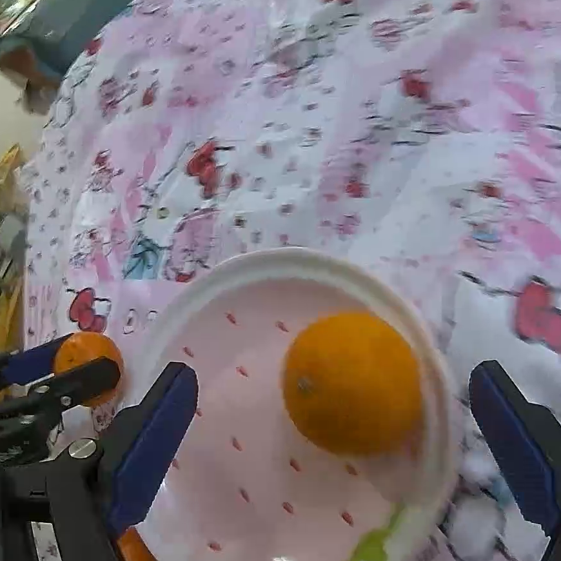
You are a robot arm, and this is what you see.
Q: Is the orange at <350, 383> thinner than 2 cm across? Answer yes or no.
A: No
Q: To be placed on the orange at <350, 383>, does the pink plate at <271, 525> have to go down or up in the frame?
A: Up
